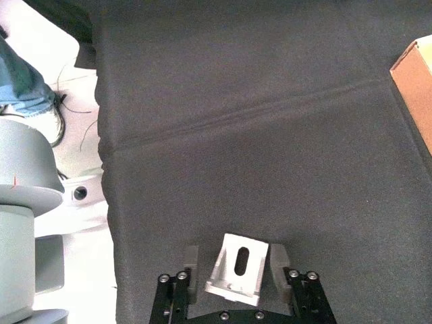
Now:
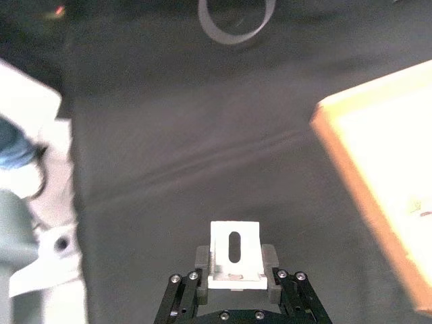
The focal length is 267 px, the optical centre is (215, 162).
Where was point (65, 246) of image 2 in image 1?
[85, 195]
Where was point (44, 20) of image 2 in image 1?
out of view
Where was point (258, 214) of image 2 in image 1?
[315, 178]
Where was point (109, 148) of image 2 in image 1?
[141, 88]
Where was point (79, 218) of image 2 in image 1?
[105, 166]
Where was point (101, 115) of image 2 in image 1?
[132, 49]
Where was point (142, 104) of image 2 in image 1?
[181, 40]
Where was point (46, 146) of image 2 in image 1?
[64, 95]
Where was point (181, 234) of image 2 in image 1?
[222, 193]
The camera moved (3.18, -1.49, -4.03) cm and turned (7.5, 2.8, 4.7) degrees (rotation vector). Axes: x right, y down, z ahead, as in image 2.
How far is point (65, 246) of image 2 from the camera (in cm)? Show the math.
Match in image 1: (85, 195)
Lens distortion: small
With the camera's turn undone = (85, 195) rotated by (-7.5, -2.8, -4.7) degrees = (69, 244)
Shift in x = 69 - 65 = 4 px, too small to triangulate
Estimated depth ≈ 73.7 cm
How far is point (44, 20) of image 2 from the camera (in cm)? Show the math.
Match in image 1: out of view, so can't triangulate
Estimated depth ≈ 78.3 cm
